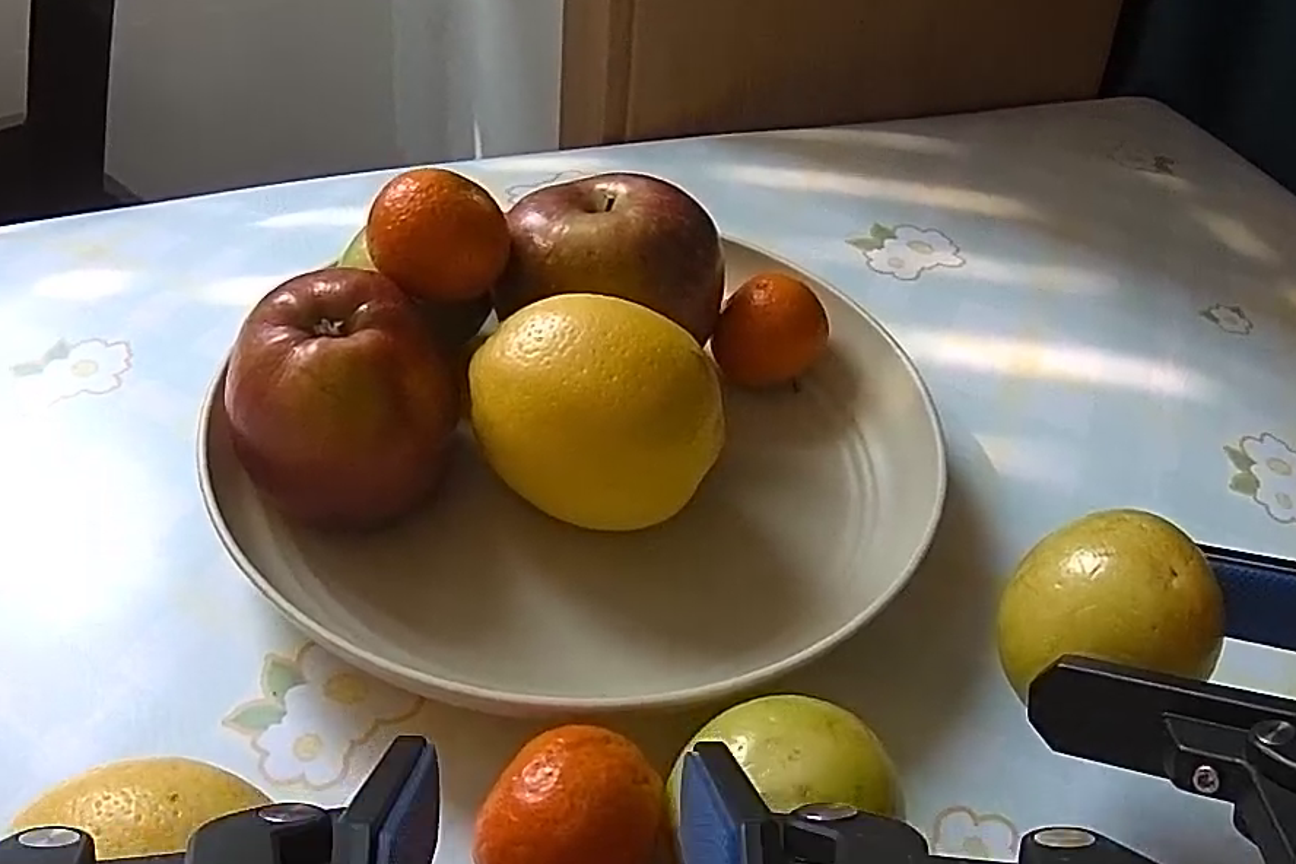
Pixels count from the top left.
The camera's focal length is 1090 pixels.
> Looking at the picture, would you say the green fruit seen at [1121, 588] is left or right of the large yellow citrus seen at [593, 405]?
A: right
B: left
A
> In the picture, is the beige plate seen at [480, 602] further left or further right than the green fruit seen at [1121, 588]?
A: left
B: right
A
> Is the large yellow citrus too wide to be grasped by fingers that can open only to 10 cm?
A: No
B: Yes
A
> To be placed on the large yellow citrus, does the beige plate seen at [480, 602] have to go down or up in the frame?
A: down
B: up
B
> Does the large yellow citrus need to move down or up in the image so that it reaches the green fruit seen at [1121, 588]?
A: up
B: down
B
